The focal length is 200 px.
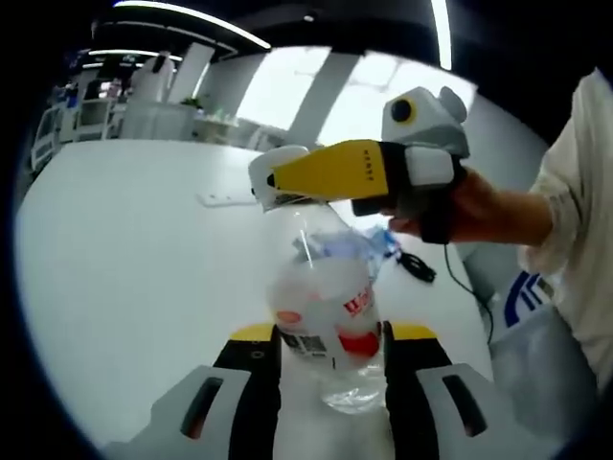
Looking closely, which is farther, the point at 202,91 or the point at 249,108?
the point at 202,91

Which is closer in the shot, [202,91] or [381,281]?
[381,281]

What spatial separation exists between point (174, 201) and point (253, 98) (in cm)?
419.2

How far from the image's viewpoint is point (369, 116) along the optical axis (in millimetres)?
2350

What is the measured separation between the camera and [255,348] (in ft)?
0.249

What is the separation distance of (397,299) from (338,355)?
0.250 m

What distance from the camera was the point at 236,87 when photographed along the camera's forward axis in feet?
11.087

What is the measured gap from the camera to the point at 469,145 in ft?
5.936

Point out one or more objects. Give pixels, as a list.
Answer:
- white desk (124,259)

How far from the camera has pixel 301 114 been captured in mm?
2804

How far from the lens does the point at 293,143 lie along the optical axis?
294.6cm

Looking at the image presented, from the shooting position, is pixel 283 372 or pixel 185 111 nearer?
pixel 283 372

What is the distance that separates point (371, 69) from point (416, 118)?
314.4 cm

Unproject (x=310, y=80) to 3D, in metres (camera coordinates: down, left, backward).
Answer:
(-2.552, 0.245, -2.620)

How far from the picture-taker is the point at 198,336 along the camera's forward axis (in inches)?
5.03

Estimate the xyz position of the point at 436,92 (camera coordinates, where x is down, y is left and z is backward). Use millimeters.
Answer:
(-1868, -1433, -1852)

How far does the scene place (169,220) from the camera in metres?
0.225

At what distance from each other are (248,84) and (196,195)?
4.502m
